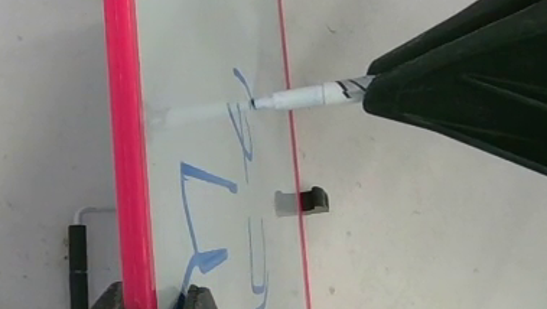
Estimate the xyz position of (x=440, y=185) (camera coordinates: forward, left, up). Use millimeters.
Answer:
(518, -130, -26)

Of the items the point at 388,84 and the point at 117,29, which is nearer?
the point at 117,29

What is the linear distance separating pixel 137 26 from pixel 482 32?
14.0 cm

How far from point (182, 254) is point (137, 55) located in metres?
0.046

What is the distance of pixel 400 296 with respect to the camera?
472mm

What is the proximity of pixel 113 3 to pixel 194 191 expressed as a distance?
0.171 ft

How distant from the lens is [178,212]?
0.471 ft

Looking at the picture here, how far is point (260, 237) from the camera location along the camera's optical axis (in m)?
0.250

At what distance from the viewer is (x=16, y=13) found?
1.173 ft

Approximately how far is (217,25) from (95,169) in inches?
6.94

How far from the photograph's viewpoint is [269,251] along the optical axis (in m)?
0.269

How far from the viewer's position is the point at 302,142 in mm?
452

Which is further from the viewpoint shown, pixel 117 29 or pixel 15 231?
pixel 15 231

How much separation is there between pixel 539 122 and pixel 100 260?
0.236 meters

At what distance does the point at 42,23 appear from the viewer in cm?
36.5

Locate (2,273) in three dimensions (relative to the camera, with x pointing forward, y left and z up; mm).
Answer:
(320, 148, -64)

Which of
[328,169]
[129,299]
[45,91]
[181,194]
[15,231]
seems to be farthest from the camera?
[328,169]

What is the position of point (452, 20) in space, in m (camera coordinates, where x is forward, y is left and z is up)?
(0.250, -0.065, 0.048)

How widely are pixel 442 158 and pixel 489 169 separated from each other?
5.5cm

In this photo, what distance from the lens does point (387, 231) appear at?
1.567ft

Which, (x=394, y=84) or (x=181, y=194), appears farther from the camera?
(x=394, y=84)

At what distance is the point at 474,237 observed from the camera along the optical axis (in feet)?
1.728

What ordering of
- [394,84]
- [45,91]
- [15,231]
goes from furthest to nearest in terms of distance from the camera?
1. [45,91]
2. [15,231]
3. [394,84]
